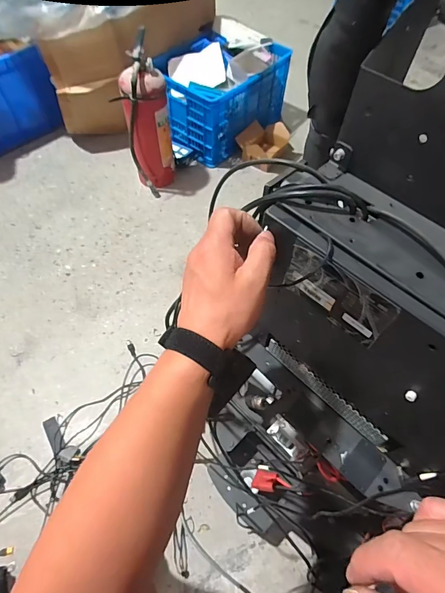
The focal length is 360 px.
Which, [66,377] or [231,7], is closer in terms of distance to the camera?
[66,377]

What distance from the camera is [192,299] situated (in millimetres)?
314

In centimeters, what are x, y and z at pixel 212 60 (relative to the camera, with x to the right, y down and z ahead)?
(-3.5, -83.5, 128.0)

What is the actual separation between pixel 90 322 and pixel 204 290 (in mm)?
807

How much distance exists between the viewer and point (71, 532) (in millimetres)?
251

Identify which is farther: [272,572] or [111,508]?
[272,572]

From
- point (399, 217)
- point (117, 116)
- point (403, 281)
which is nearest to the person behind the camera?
point (403, 281)

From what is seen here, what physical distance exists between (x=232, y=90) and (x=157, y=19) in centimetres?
37.4

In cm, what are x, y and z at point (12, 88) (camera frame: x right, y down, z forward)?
(-76.3, -75.6, 131.4)

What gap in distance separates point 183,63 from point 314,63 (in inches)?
44.55

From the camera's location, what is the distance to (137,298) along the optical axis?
1084 mm

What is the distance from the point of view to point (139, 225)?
4.024 ft

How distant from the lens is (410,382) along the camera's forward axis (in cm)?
33.7

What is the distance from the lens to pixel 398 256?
1.013 feet

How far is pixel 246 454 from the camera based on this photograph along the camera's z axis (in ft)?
2.488

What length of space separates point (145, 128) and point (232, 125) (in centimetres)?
35.1

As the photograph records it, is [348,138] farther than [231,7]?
No

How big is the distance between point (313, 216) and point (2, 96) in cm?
145.3

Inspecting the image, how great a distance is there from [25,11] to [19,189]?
53.8 cm

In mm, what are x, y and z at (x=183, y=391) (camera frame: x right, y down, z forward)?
(-31, 76, 289)

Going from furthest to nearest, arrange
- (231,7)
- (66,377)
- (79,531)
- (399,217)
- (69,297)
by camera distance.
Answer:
(231,7)
(69,297)
(66,377)
(399,217)
(79,531)

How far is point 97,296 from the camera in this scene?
3.535 ft

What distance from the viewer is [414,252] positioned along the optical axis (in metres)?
0.310
